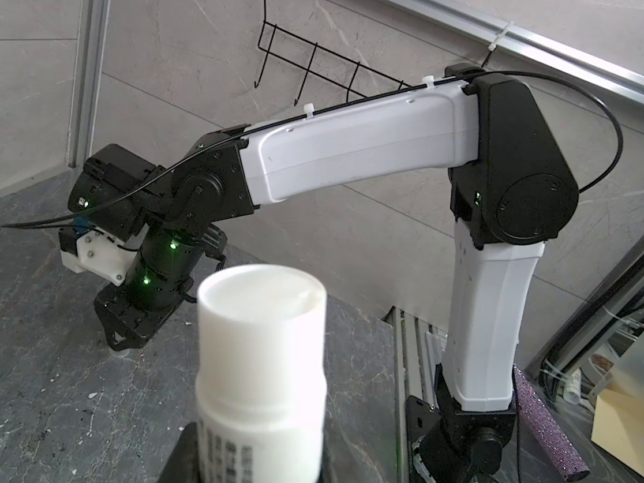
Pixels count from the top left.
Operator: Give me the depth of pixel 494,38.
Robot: ~23.1 inches
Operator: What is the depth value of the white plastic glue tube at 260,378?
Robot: ~2.5 inches
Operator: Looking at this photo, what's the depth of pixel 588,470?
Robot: ~24.6 inches
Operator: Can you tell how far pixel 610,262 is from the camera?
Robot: ~28.9 inches
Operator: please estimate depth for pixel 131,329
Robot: ~14.4 inches
